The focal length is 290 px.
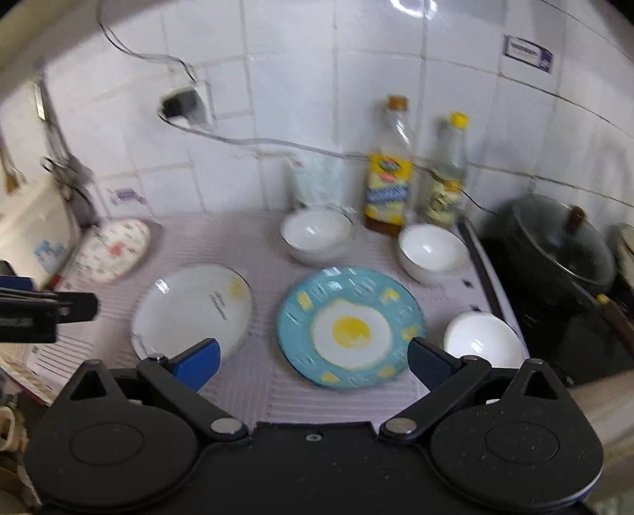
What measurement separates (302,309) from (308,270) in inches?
3.67

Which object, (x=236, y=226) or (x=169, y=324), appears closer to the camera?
(x=169, y=324)

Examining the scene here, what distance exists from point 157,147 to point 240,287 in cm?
36.4

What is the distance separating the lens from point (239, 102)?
0.447m

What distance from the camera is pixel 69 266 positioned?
0.539 m

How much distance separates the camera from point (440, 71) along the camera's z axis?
373 mm

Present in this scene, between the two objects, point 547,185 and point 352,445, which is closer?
point 352,445

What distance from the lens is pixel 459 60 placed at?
1.146 ft

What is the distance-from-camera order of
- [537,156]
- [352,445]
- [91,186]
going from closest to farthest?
1. [352,445]
2. [537,156]
3. [91,186]

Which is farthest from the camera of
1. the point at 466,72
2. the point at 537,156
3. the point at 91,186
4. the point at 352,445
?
the point at 91,186

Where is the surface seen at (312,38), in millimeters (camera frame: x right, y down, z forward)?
(1, -383, 357)

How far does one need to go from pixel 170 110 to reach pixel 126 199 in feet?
1.083

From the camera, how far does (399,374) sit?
323 mm

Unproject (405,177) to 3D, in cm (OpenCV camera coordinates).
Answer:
(15.1, -16.6, 44.7)

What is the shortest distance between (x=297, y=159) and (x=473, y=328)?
40.0 centimetres

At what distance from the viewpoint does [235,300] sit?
43.4cm

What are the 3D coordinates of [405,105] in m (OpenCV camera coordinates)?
(0.143, -0.266, 0.383)

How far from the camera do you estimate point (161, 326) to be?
41.0 centimetres

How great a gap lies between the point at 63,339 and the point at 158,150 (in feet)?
1.382

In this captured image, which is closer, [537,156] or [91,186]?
[537,156]

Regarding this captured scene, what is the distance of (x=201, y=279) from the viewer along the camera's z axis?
0.460 m

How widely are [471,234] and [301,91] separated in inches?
16.63

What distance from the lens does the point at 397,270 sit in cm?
47.7
